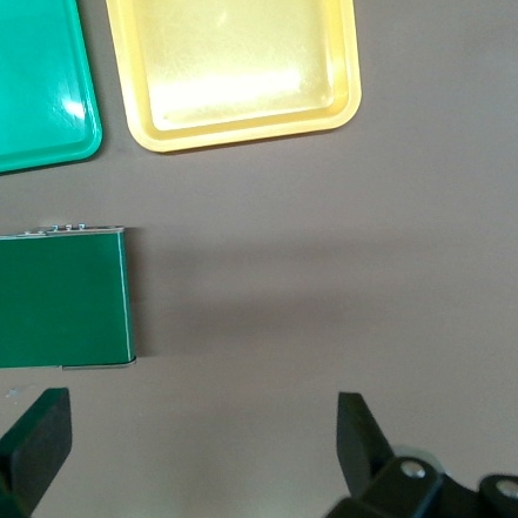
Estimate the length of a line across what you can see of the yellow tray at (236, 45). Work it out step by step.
Physical size ≈ 26.2 cm
Edges: (116, 54), (354, 31)
Size in pixels = sqrt((354 - 116)^2 + (54 - 31)^2) = 239 px
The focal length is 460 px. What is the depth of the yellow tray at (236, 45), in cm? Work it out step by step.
Depth = focal length * physical size / size in pixels = 460 * 26.2 / 239 = 50.4 cm
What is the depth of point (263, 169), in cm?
54.2
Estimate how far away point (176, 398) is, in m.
0.59
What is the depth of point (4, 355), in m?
0.51
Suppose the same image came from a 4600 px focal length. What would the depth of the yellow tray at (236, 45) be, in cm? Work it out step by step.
Depth = focal length * physical size / size in pixels = 4600 * 26.2 / 239 = 504.3 cm
